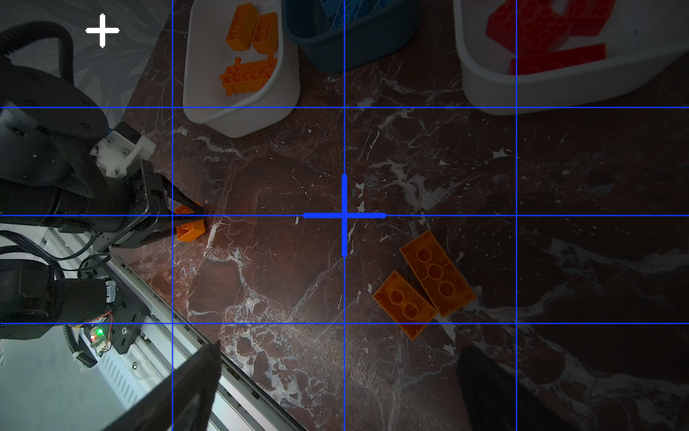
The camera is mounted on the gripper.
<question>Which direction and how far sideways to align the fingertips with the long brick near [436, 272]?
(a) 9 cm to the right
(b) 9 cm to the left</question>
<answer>(a)</answer>
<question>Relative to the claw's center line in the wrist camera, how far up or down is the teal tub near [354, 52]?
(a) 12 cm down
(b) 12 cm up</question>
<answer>(b)</answer>
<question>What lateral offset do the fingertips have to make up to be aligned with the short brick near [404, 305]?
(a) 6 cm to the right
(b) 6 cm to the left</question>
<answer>(a)</answer>
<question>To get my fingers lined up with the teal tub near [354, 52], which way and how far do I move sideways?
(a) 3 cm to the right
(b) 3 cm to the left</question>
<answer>(a)</answer>
